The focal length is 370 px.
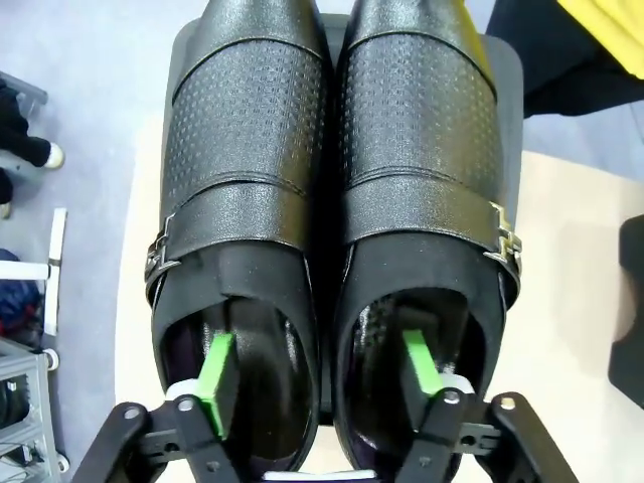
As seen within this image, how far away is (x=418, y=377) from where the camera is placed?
0.371 ft

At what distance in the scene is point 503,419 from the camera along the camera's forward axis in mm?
92

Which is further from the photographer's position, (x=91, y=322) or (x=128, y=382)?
(x=91, y=322)

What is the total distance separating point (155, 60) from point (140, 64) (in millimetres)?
78

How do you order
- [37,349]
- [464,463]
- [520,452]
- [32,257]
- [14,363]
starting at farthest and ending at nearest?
[32,257]
[37,349]
[14,363]
[464,463]
[520,452]

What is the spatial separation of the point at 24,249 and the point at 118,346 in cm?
150.5

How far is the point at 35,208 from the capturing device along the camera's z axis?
1.275 m

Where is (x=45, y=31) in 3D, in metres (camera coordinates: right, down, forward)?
(-1.555, -1.216, 1.361)

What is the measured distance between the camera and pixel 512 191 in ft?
0.615

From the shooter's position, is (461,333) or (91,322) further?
(91,322)

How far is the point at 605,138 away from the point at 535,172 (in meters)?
1.268

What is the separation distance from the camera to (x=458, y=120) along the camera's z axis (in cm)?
12.4

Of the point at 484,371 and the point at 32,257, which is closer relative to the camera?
the point at 484,371

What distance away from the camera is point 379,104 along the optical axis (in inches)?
5.00

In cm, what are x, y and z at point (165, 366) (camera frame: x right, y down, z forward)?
(-6.0, 4.6, 12.7)

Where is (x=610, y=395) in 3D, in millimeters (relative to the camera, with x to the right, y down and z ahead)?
(302, 156, 271)

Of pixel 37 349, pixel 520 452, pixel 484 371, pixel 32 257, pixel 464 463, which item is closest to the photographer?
pixel 520 452

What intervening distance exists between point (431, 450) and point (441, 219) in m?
0.070

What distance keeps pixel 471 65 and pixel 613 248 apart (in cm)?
29.0

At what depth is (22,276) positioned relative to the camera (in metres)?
1.002

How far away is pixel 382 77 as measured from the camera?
0.418 feet

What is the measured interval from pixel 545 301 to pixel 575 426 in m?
0.141

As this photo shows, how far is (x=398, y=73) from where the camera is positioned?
12.6 centimetres
